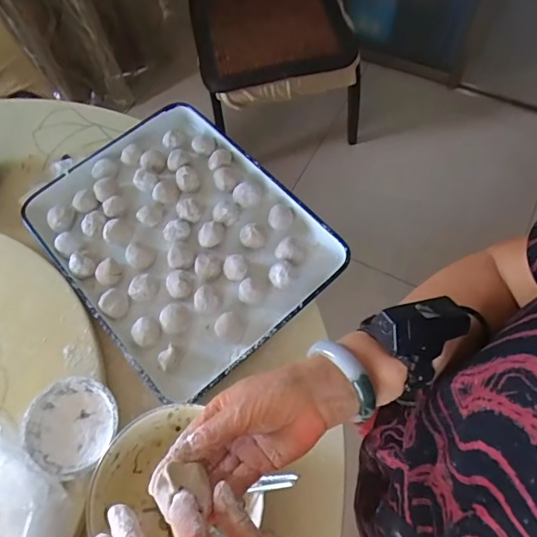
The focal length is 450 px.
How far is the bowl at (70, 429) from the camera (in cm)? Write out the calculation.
Edges: (70, 377), (70, 479)
True span ≈ 13.3 cm
Span in pixels = 479 - 377 = 102 px
Depth = focal length · true span / span in pixels = 450 · 13.3 / 102 = 58.7 cm
